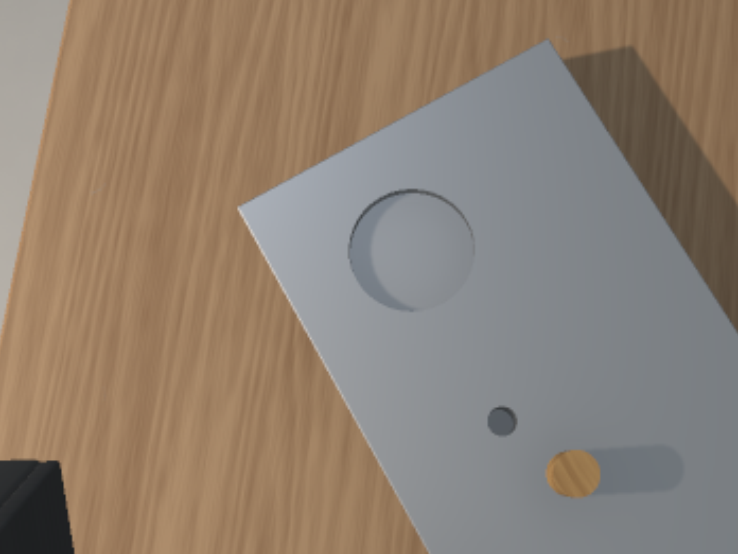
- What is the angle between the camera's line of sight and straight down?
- About 13°.
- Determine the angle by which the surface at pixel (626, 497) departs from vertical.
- About 90°.
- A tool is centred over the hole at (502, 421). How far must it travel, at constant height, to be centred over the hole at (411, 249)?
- About 2.3 in.
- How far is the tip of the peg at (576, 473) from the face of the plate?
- About 0.6 in.
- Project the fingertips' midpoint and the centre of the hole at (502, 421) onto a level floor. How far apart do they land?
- About 0.9 in.
